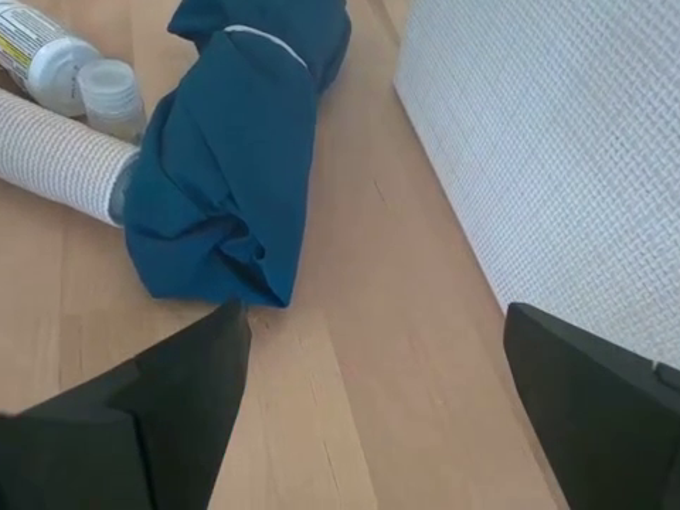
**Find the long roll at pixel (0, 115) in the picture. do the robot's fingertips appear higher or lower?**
lower

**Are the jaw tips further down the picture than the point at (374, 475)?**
no

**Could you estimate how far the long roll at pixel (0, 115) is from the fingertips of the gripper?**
0.258 m

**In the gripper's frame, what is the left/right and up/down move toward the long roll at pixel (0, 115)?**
left by 0.195 m and up by 0.041 m

